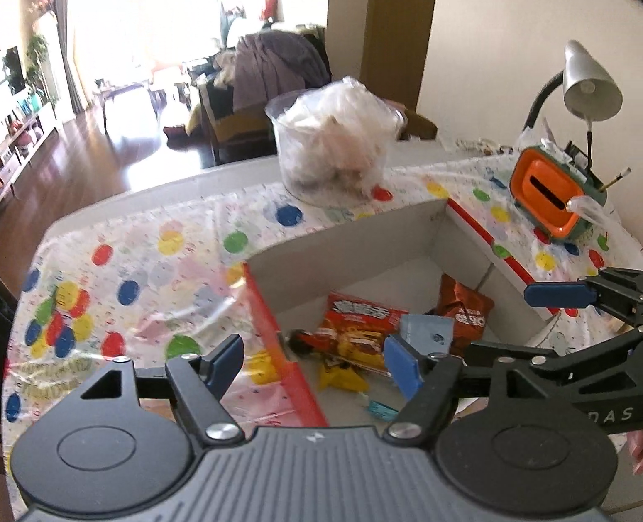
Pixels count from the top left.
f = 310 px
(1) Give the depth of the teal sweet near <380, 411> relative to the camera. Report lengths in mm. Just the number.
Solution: 293
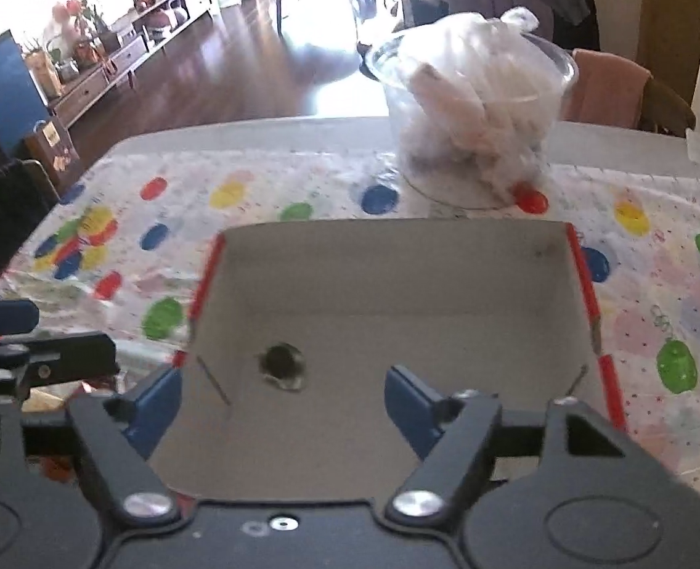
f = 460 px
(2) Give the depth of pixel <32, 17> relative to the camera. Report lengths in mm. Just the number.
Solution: 2114
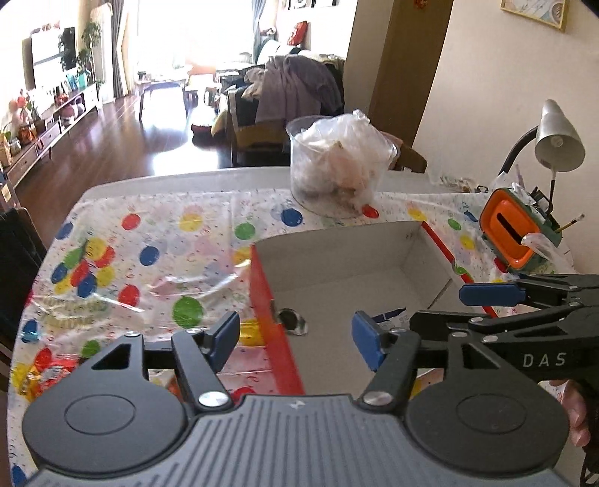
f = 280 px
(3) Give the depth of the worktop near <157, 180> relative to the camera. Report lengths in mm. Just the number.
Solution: 602
